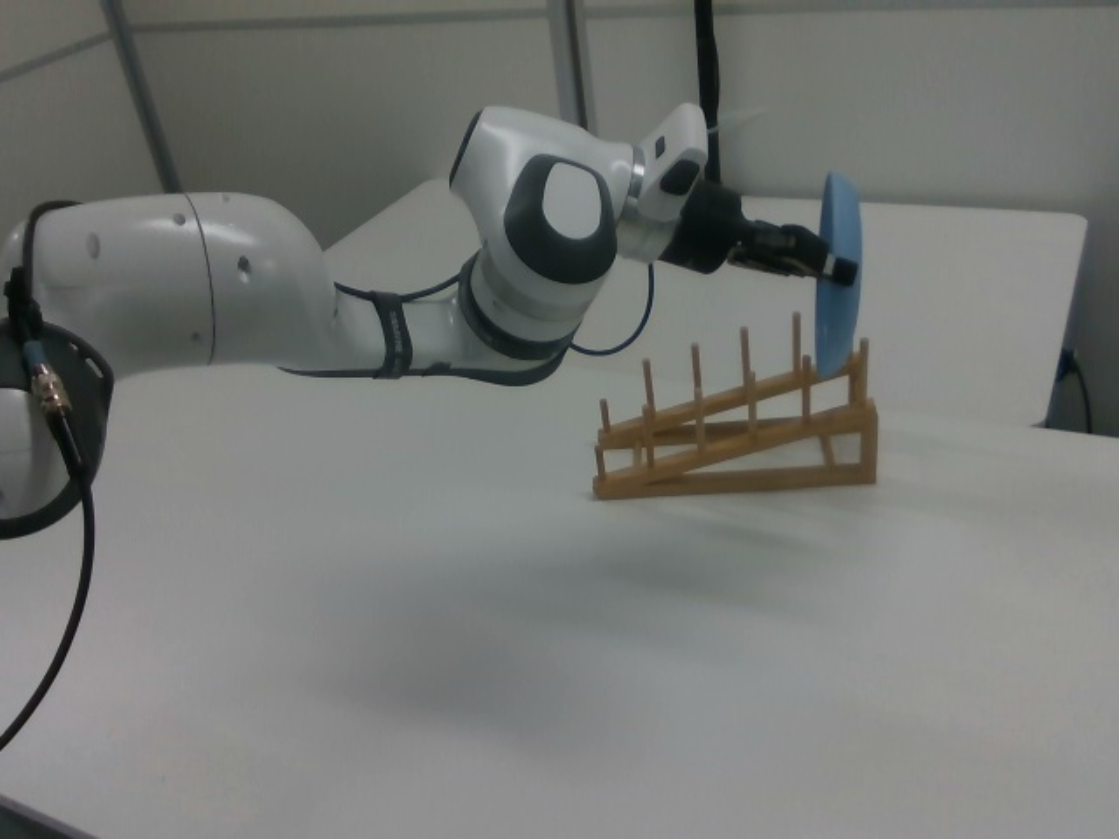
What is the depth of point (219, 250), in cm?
63.4
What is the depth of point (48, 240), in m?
0.607
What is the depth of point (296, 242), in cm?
66.6
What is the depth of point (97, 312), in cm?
61.0
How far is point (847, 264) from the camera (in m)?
0.916
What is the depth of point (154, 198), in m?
0.651
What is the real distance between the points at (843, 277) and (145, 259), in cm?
57.1
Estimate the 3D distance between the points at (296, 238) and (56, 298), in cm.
14.4
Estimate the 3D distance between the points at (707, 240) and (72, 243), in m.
0.474
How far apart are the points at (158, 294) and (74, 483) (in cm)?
12.3
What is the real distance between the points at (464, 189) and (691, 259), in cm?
19.7
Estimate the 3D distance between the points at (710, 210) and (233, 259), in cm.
39.3
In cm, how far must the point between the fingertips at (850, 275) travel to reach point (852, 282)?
1.1
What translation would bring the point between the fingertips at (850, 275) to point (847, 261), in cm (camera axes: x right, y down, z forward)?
-0.6, -1.1, -1.2
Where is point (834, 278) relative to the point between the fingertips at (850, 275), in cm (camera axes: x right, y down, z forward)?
-1.7, 0.5, -1.3
